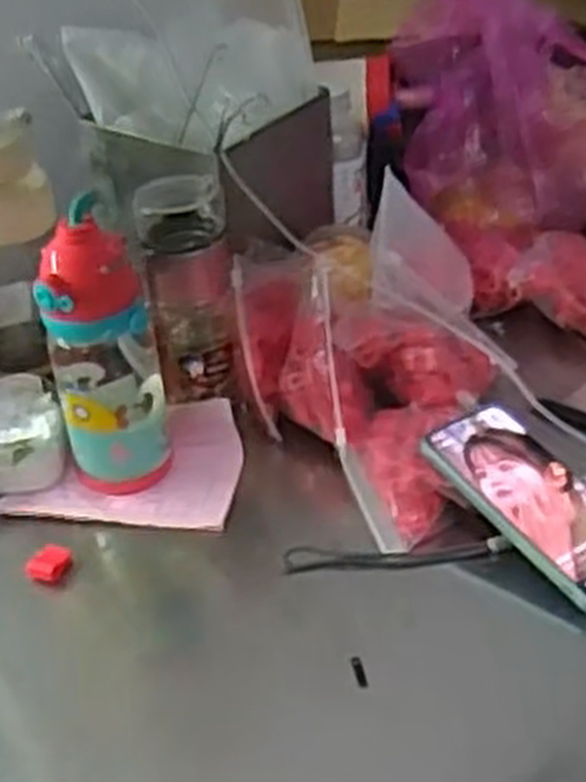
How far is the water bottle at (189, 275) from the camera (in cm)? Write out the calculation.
Edges: (172, 176), (206, 399)
Physical span ≈ 16.9 cm
Apparent span = √((206 − 172)² + (399 − 176)²) = 226 px
Focal length ≈ 1090 px
Distance from the camera = focal length × physical span / apparent span = 1090 × 16.9 / 226 = 81.5 cm
